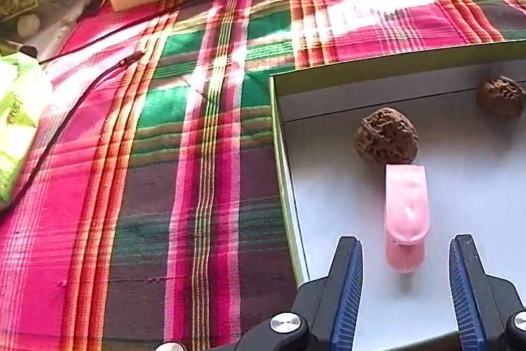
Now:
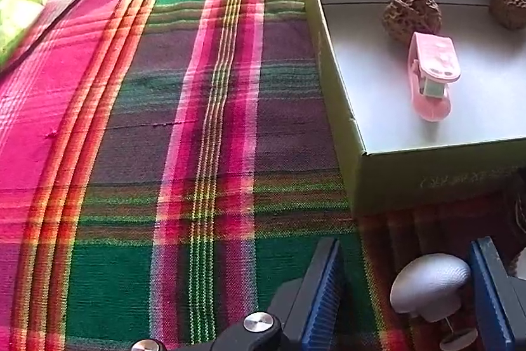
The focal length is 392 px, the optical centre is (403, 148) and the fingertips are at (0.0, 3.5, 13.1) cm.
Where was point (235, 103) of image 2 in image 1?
[217, 257]
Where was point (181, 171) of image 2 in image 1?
[178, 329]
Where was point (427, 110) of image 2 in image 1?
[399, 261]
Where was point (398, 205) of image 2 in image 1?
out of view
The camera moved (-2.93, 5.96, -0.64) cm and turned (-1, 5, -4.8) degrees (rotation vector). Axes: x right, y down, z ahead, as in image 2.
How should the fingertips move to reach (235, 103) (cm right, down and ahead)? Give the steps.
In image 1: (217, 257)
Lens distortion: too large to triangulate
Estimated depth ≈ 16.1 cm
Right of the camera ≈ -7.4 cm
Down from the camera ≈ -2.0 cm
Offset = (right, down, depth) - fingertips = (-7.4, -2.0, 16.1) - (0.0, 3.5, 13.1) = (-7.4, -5.5, 3.0) cm
Between the fingers? no
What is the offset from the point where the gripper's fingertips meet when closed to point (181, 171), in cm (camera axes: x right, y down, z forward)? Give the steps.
In image 1: (178, 329)
Lens distortion: too large to triangulate
Estimated depth ≈ 13.6 cm
Right of the camera ≈ -8.7 cm
Down from the camera ≈ 0.9 cm
Offset = (right, down, depth) - fingertips = (-8.7, 0.9, 13.6) - (0.0, 3.5, 13.1) = (-8.7, -2.6, 0.5) cm
Between the fingers? no
